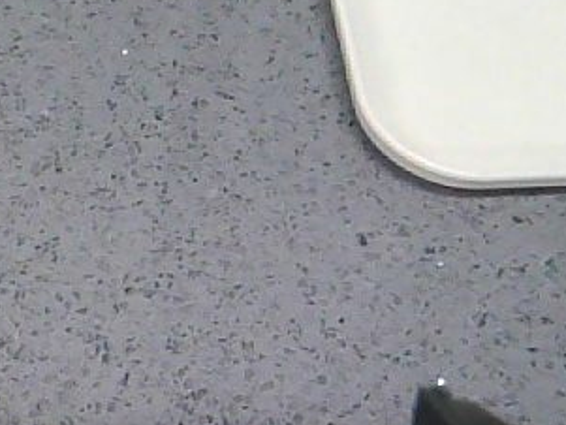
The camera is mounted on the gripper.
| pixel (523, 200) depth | 300 mm |
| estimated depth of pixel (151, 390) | 245 mm |
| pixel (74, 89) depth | 290 mm |
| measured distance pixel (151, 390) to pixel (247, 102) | 103 mm |
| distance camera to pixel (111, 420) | 238 mm |
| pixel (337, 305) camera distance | 269 mm |
